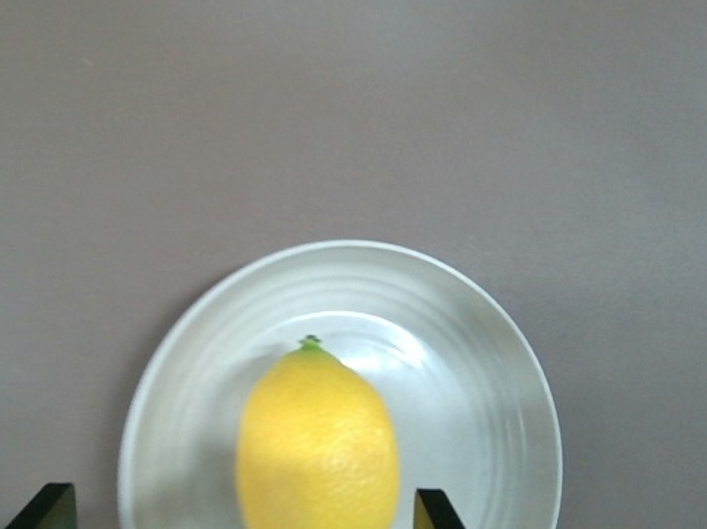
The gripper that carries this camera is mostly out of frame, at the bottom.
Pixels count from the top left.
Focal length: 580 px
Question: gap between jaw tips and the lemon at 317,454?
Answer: 38 mm

